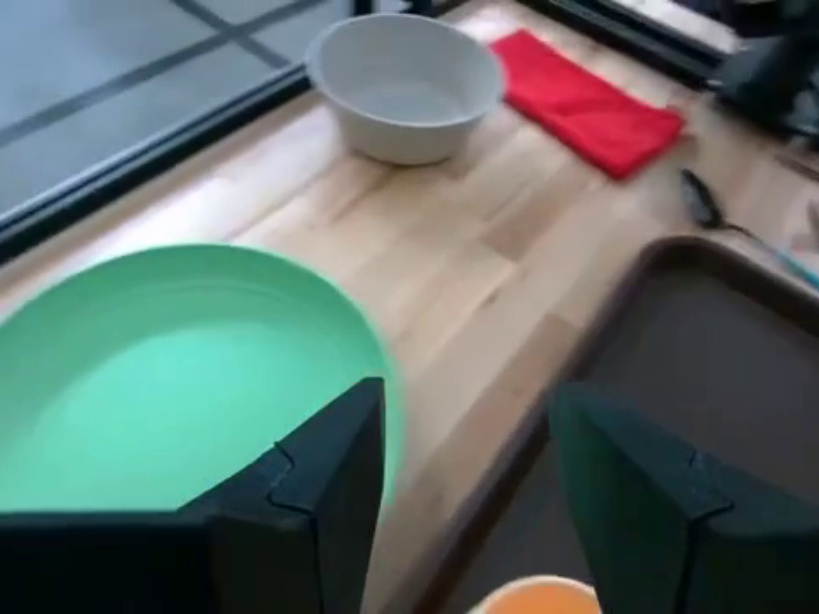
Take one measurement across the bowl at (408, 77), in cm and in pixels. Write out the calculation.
Actual span ≈ 16.1 cm
Edge pixels: (313, 43), (475, 124)
Span in pixels = √((475 − 313)² + (124 − 43)²) = 181 px
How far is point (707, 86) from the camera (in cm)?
65.1
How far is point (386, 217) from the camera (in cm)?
46.7
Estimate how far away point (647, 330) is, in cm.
43.8
